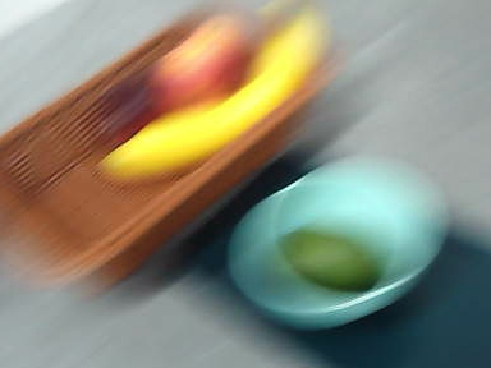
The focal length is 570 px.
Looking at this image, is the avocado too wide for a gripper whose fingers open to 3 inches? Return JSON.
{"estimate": false}
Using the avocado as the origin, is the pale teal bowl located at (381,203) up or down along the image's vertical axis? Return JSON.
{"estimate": "up"}
